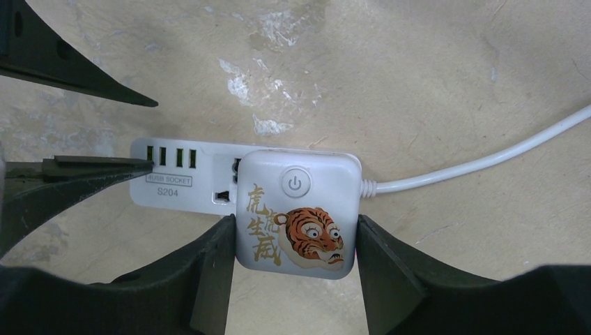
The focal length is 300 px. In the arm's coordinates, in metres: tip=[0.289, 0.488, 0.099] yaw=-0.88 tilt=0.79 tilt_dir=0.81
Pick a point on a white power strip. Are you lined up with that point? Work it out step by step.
White power strip: at (189, 185)
Going straight down, the gripper lands at: (297, 225)
Error right in the picture ≈ -0.080 m
Error up in the picture ≈ 0.015 m
Picture right, in the arm's axes = (cos(yaw), sin(yaw)) = (cos(-0.88), sin(-0.88)) = (0.637, -0.771)
Picture up, in the arm's axes = (-sin(yaw), cos(yaw)) = (0.771, 0.637)
Move = error right * picture right + error up * picture up = -0.080 * (0.637, -0.771) + 0.015 * (0.771, 0.637) = (-0.039, 0.071) m
New position = tip + move = (0.289, 0.488) + (-0.039, 0.071) = (0.250, 0.559) m
Distance to move = sqrt((-0.039)^2 + 0.071^2) = 0.081 m
Lined up (within 0.02 m)? 0.081 >= 0.02, so no
